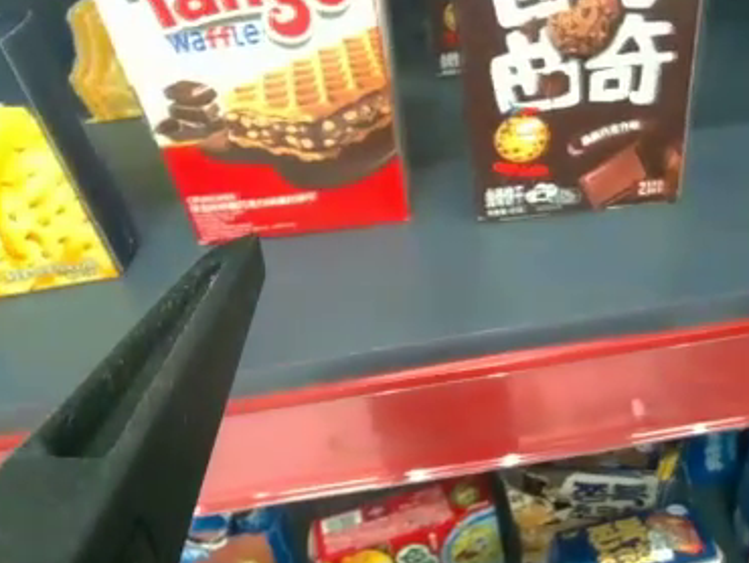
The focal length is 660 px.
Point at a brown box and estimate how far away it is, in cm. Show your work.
Position in the image: (577, 3)
Endpoints: (464, 74), (691, 74)
Apparent size = 691 - 464 = 227 px
Actual size ≈ 8.9 cm
Depth = focal length · actual size / apparent size = 660 · 8.9 / 227 = 25.9 cm
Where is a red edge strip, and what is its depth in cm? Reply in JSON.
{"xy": [456, 418], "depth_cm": 23.7}
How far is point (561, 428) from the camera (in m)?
0.241
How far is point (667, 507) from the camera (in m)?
0.516
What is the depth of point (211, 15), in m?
0.239
